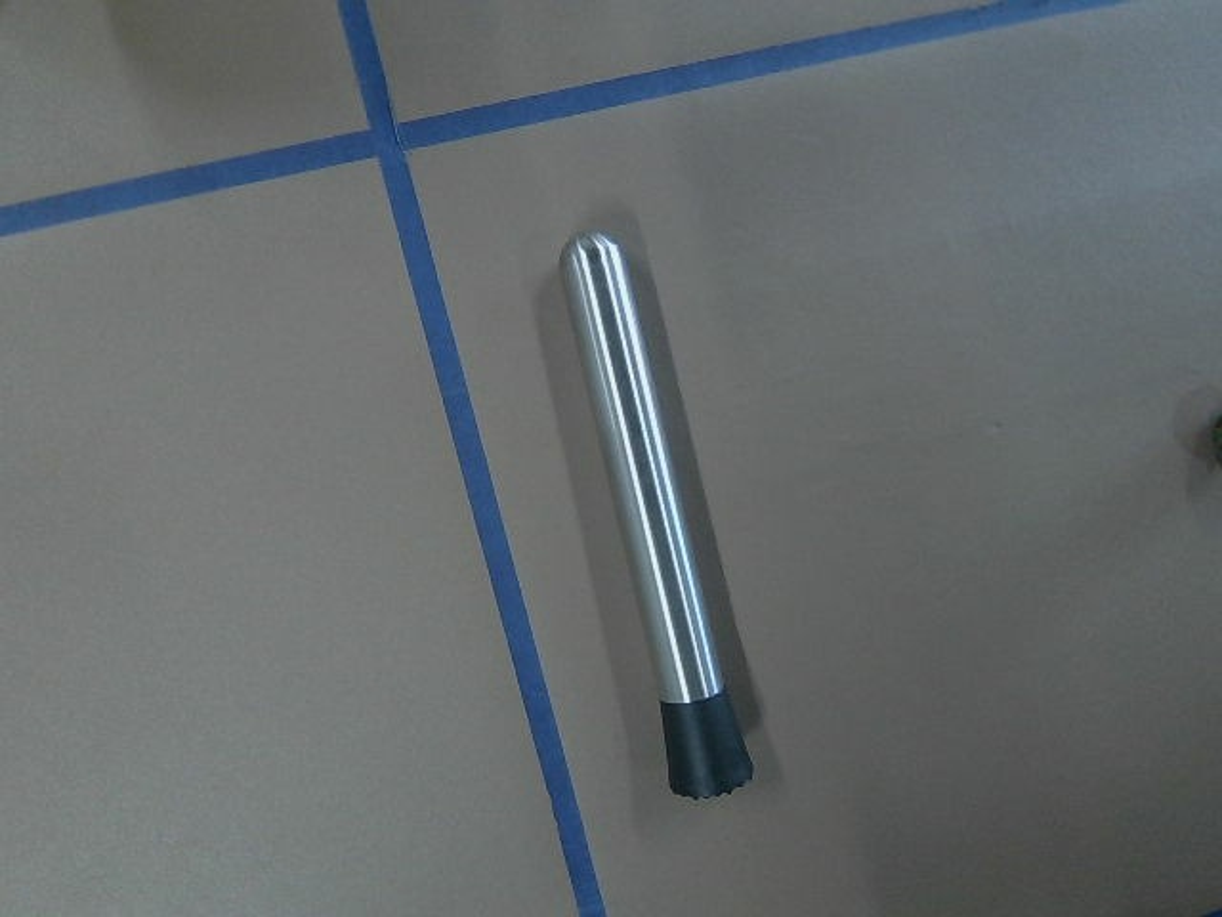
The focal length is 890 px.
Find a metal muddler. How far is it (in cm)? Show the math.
Location: (707, 753)
Endpoints: (597, 233), (715, 794)
Size in the image = √((715 − 597)² + (794 − 233)²) = 573 px
Physical size ≈ 20.7 cm
Distance = focal length × physical size ÷ size in the image = 890 × 20.7 ÷ 573 = 32.2 cm
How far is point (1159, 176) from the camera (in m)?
0.364
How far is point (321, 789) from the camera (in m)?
0.328
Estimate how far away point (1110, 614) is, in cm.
37.1
